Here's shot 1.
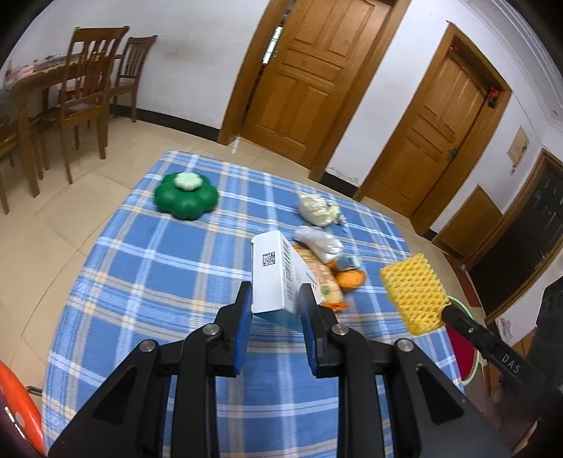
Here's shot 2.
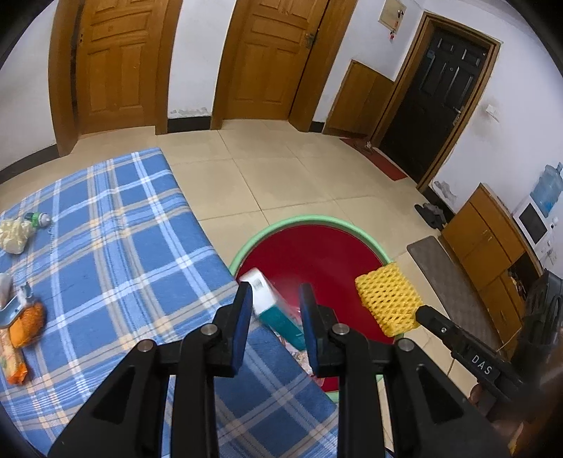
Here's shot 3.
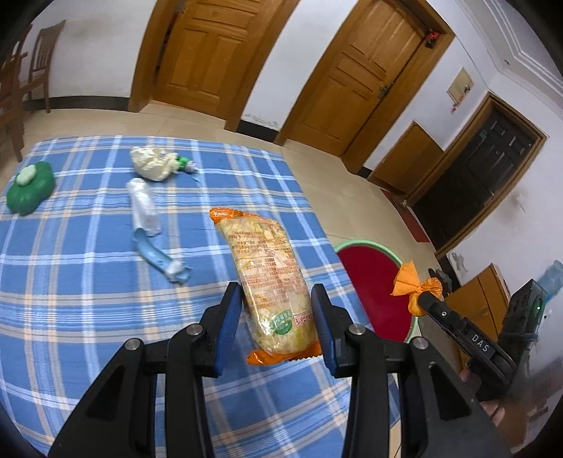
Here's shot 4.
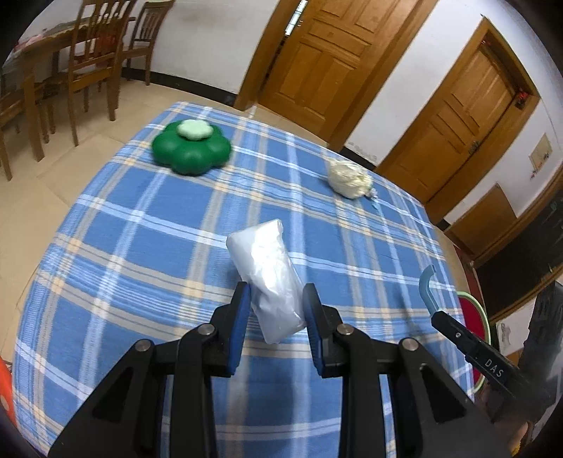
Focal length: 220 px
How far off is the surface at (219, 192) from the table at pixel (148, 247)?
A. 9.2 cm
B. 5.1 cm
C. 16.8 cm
A.
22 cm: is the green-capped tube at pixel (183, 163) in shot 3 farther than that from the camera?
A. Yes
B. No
A.
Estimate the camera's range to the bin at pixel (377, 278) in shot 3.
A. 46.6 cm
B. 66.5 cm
A.
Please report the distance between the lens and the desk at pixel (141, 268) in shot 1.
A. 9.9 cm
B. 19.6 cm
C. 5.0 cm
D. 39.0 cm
B.
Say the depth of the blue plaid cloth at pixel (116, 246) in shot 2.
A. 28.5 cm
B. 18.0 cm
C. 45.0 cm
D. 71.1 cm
B.
